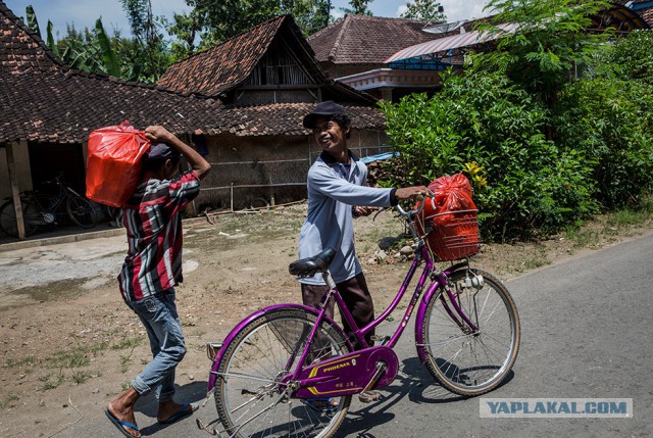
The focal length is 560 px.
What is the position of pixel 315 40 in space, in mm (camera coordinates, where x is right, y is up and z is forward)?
(-540, 8995, 28422)

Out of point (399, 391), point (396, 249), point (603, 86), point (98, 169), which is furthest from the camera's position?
point (603, 86)

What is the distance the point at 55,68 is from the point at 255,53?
548 cm

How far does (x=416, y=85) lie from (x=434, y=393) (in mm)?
18129

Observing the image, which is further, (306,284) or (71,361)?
(71,361)

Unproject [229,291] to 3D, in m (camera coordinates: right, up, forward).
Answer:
(-1.21, -0.90, 6.98)

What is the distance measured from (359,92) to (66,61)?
9474mm

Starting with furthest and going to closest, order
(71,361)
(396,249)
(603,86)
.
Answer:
(603,86) > (396,249) > (71,361)

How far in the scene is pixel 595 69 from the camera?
9.95 metres

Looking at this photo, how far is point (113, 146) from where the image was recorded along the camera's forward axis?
3062 mm

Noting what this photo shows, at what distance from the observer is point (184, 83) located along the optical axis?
19.9 meters

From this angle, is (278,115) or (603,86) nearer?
(603,86)

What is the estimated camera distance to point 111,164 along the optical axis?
3031mm

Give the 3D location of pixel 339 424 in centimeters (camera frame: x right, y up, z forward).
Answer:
(7, -113, 311)

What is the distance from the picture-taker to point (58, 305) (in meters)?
6.95

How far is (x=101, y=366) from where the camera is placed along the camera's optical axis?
4734 mm

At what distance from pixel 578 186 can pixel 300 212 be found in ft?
25.3

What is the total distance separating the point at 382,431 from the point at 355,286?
0.85 metres

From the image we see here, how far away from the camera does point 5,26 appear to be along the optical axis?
573 inches

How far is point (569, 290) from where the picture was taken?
19.0 ft

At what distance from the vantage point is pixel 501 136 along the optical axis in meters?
8.23

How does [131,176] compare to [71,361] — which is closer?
[131,176]

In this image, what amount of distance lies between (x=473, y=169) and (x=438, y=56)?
1347 centimetres
